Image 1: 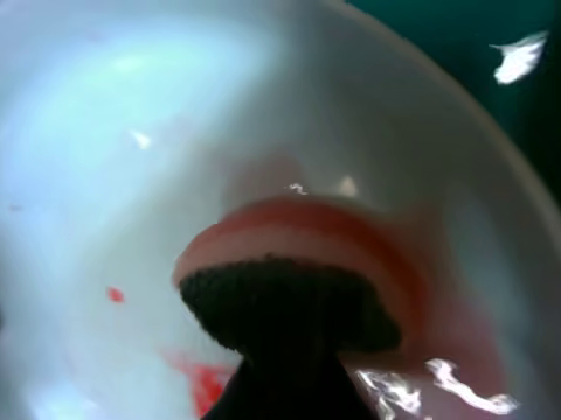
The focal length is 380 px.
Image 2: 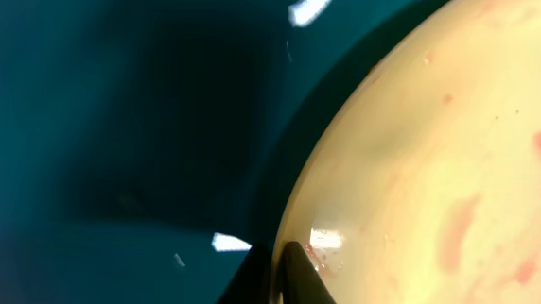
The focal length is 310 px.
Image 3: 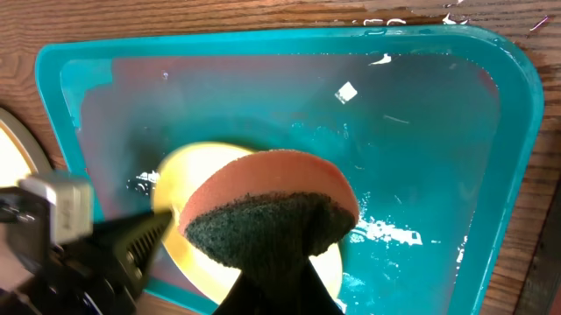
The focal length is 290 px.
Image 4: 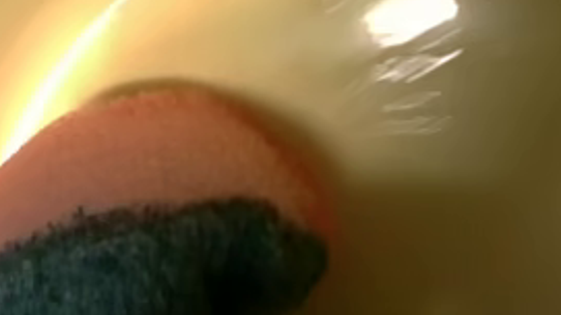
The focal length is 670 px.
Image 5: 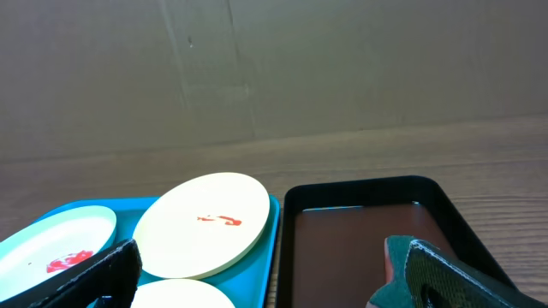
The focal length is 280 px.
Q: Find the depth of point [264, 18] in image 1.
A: 0.089 m
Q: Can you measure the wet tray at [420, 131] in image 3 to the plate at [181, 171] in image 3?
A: 0.203 m
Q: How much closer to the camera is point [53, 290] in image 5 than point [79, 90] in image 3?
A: 0.231 m
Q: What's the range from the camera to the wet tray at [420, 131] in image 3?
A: 0.177 m
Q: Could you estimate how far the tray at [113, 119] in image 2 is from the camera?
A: 0.087 m
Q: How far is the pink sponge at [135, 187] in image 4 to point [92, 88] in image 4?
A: 0.021 m
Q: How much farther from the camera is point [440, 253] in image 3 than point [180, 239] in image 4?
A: 0.130 m
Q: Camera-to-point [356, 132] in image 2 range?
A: 0.085 m
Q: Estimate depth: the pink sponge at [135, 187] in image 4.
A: 0.075 m
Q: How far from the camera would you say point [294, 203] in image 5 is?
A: 0.377 m
